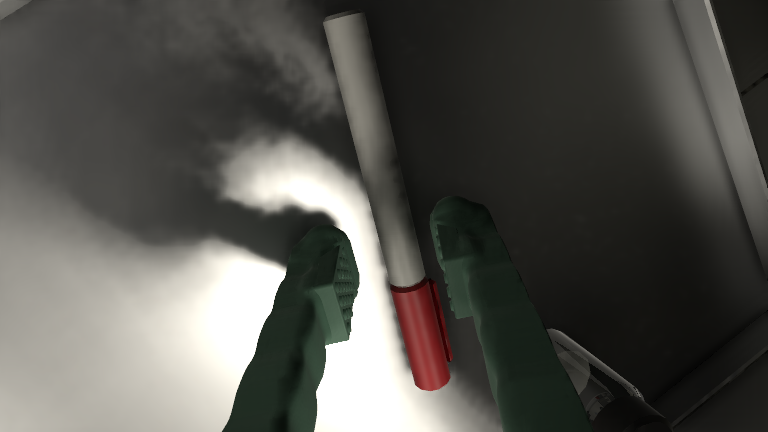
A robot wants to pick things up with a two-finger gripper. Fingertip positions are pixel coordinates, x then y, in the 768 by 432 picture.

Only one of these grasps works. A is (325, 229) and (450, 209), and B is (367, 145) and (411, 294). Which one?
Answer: A

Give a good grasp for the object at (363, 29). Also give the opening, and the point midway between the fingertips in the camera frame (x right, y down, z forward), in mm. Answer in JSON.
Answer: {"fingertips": [[339, 230], [435, 200]], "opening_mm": 35, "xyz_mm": [1, 0, 181]}

